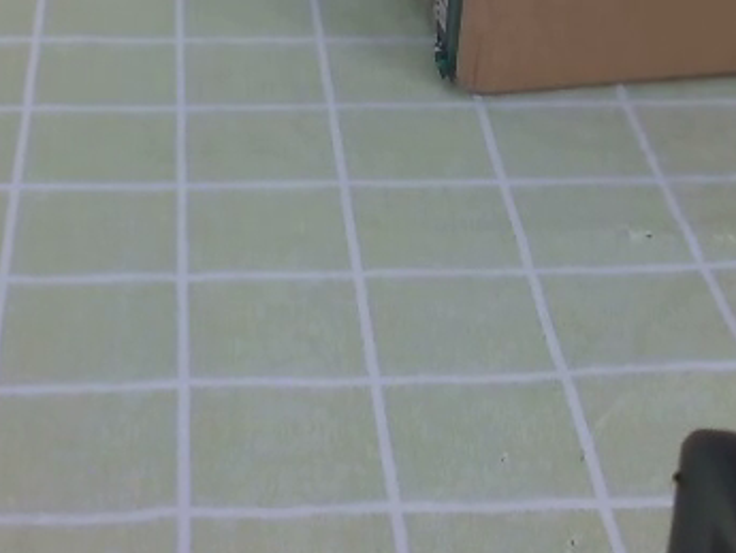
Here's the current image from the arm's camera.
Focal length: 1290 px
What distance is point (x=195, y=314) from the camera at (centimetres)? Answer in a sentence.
Point (x=195, y=314) lies at roughly 34.1 centimetres from the camera.
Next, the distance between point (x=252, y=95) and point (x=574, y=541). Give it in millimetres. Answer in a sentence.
The actual distance between point (x=252, y=95) and point (x=574, y=541) is close to 190 millimetres.
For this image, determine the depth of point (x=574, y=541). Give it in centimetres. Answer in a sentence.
The distance from the camera to point (x=574, y=541) is 29.7 centimetres.
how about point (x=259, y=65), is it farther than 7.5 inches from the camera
yes
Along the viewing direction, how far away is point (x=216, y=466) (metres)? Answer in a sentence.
The camera sees point (x=216, y=466) at a depth of 0.304 metres.
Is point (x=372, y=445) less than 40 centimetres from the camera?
yes
